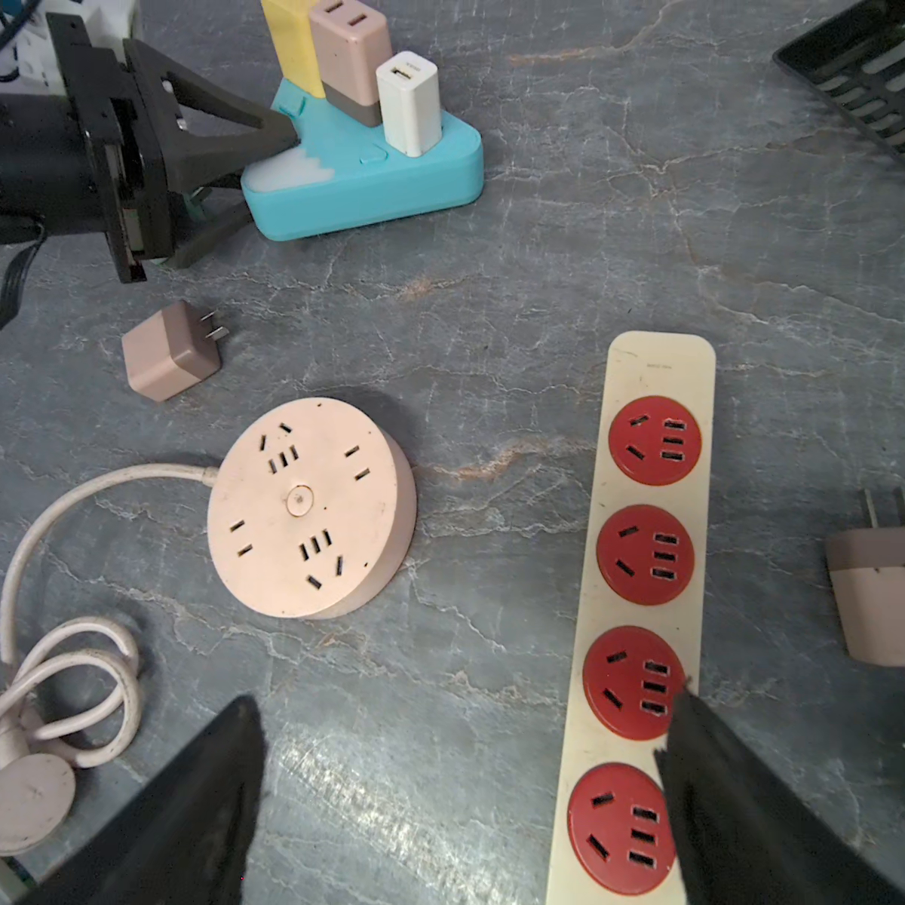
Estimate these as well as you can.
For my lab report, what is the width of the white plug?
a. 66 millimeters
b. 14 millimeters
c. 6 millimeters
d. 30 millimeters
d
